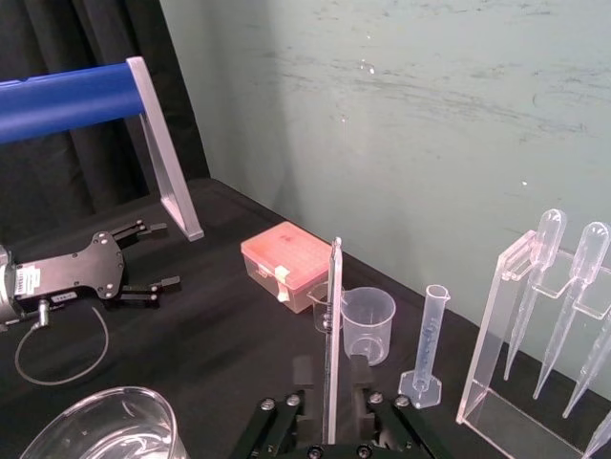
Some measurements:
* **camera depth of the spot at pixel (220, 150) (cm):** 138
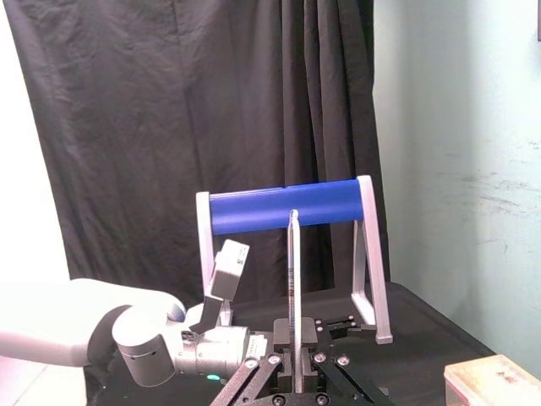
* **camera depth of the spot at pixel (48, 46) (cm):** 130
